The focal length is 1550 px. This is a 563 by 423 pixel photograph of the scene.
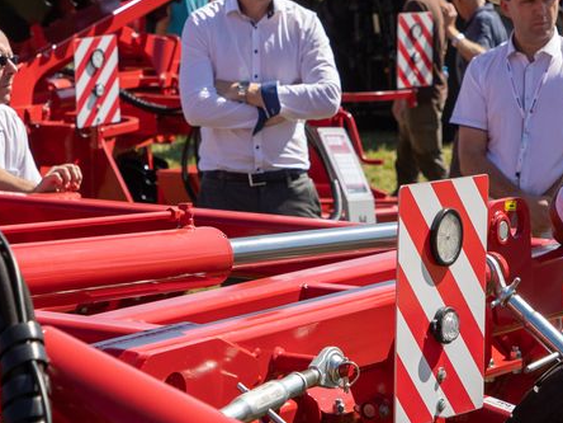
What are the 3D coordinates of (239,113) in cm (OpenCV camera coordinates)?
(-15, -34, 548)

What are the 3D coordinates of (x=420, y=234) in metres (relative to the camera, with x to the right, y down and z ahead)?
(0.27, 0.04, 3.02)

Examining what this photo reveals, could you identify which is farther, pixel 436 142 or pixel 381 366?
pixel 436 142

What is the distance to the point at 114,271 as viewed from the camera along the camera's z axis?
299cm

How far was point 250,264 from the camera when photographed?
11.3 feet

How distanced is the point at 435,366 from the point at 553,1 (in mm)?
2491

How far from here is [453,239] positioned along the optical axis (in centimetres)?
310

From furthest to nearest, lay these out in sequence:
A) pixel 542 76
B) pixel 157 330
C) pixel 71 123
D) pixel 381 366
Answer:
pixel 71 123
pixel 542 76
pixel 381 366
pixel 157 330

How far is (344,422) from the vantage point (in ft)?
10.7

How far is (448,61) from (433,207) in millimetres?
9110

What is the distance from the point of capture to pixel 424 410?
122 inches

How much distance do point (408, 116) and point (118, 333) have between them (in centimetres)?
696

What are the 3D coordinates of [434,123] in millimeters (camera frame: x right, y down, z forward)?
(962, -552, 9784)

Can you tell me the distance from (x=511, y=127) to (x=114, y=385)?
10.8 ft

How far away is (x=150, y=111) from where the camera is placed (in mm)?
8323

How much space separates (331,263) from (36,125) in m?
4.06

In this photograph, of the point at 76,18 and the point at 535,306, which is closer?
the point at 535,306

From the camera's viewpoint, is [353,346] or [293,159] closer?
[353,346]

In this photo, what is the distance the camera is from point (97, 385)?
2.15 meters

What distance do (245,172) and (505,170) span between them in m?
0.96

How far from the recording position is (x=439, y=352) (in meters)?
3.13

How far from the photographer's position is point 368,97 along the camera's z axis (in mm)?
9836

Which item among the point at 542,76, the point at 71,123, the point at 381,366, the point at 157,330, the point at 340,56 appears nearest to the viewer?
the point at 157,330
